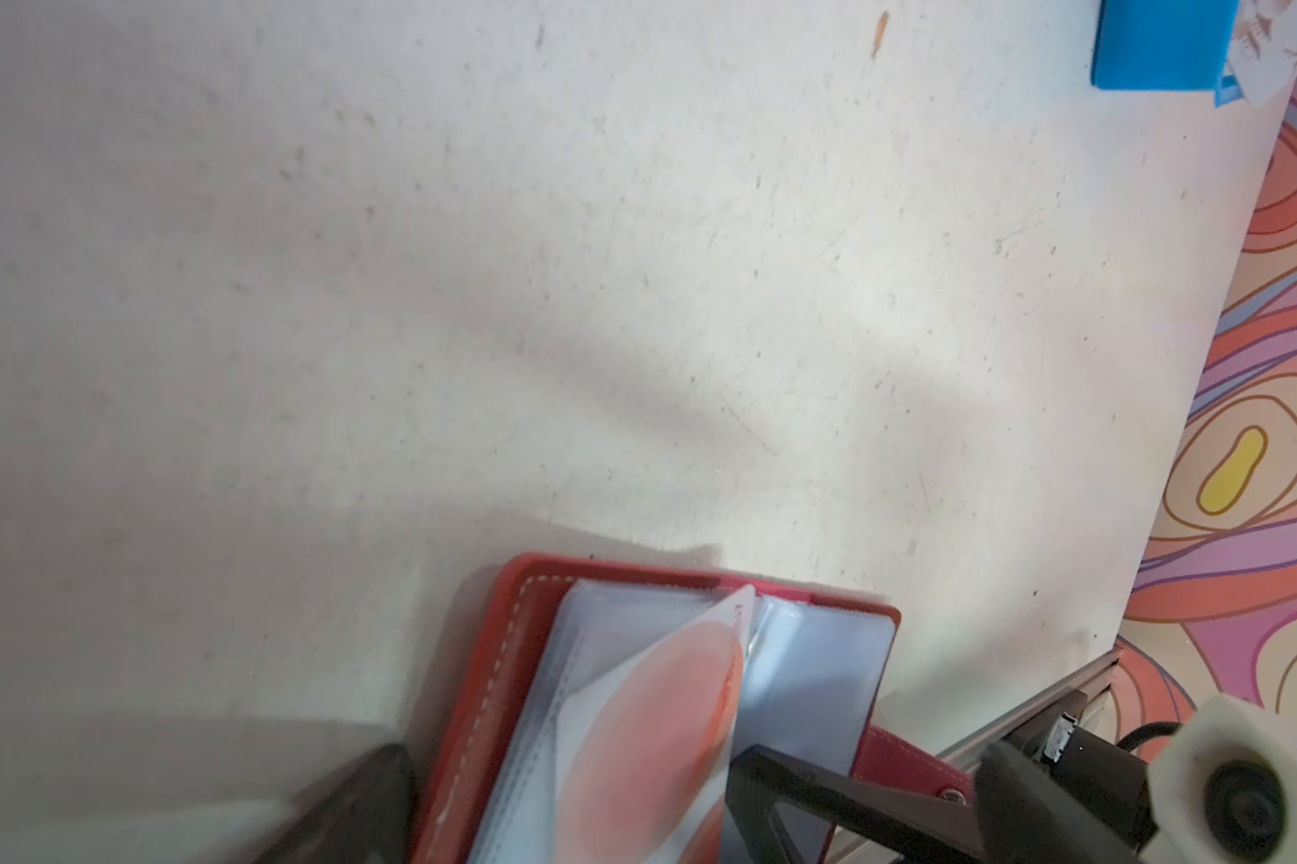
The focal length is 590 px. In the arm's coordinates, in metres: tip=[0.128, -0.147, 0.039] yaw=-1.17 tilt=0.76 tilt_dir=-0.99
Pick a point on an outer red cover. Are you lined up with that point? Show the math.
Outer red cover: at (529, 590)
Where the gripper would land if lowered vertically: (613, 712)
Gap right in the picture ≈ -0.012 m
Gap up in the picture ≈ 0.028 m
Picture right, in the arm's axes = (cos(yaw), sin(yaw)) = (cos(-1.17), sin(-1.17)) = (0.390, -0.921)
Picture up, in the arm's axes = (-sin(yaw), cos(yaw)) = (0.921, 0.390)
Move = gap right × picture right + gap up × picture up = -0.012 × (0.390, -0.921) + 0.028 × (0.921, 0.390) = (0.021, 0.022) m
Goal = tip + move = (0.128, -0.147) + (0.021, 0.022) = (0.149, -0.125) m
Length of the move = √(0.021² + 0.022²) = 0.030 m
Lined up (within 0.02 m)? 0.030 ≥ 0.02, so no
